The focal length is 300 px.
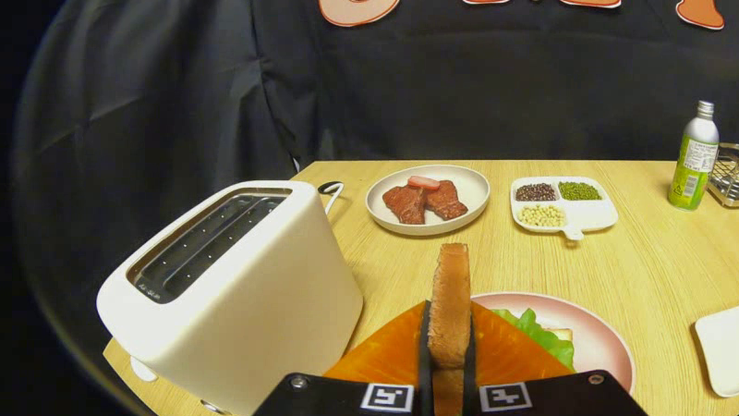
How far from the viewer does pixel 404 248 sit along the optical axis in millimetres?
421

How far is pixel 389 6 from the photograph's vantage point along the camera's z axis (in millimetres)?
613

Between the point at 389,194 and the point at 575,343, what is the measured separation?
399mm

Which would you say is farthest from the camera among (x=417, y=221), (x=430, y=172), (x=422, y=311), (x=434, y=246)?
(x=430, y=172)

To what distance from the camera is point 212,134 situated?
0.829 meters

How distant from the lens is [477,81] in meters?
0.636

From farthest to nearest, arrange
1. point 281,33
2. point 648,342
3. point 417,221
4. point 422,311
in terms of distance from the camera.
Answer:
point 281,33 > point 417,221 > point 648,342 > point 422,311

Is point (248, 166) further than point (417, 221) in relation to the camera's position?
Yes

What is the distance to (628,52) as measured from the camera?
39.3 cm

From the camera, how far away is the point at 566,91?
0.535 m

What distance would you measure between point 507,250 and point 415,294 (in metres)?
0.142

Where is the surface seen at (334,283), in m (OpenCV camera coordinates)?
(-0.033, 0.076, 0.262)

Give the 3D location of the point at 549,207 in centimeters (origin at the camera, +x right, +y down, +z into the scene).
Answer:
(27.4, 0.4, 40.9)

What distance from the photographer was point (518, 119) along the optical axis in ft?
2.098

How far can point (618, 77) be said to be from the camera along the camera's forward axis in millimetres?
445

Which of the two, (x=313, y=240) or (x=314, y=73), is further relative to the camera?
(x=314, y=73)

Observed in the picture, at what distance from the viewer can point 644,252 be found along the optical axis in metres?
0.276

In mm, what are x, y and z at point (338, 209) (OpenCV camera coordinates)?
(-58, 3, 556)

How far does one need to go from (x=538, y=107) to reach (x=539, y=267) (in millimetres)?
488

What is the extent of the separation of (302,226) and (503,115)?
2.076ft

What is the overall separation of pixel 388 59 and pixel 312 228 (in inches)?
26.64

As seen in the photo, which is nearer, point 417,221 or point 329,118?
point 417,221

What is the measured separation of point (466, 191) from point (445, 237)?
0.458ft
